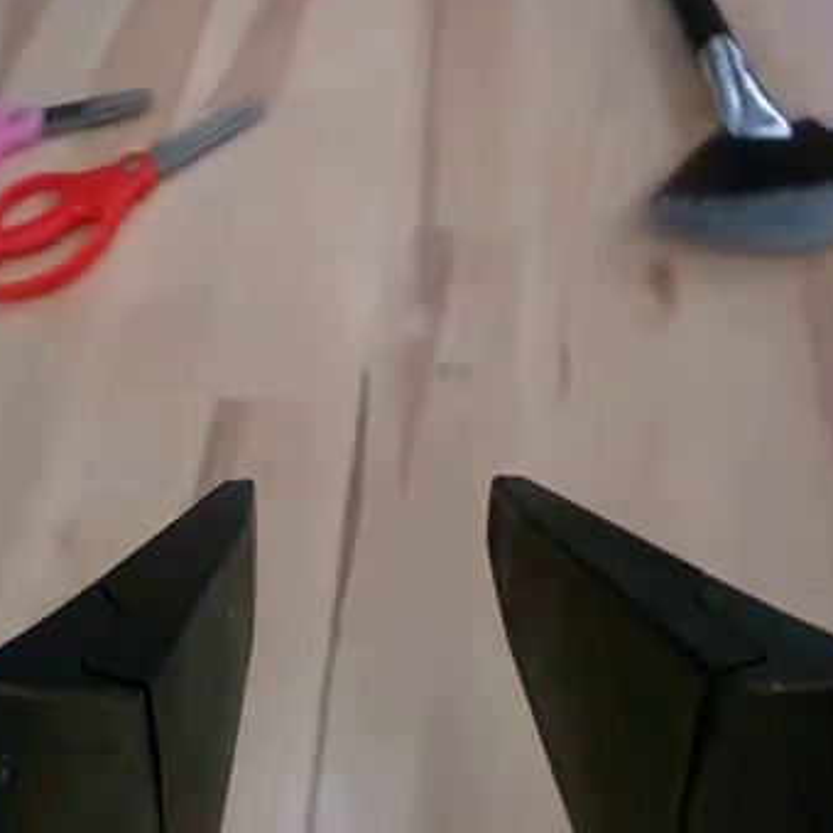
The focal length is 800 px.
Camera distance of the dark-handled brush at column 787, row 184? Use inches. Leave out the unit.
8.6

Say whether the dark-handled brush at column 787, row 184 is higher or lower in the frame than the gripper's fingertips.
higher

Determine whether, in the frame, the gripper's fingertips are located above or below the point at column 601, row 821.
above

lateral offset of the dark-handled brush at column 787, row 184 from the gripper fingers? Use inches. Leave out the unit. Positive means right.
+4.7

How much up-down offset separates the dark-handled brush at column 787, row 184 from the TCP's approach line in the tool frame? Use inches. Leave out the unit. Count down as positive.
-1.2

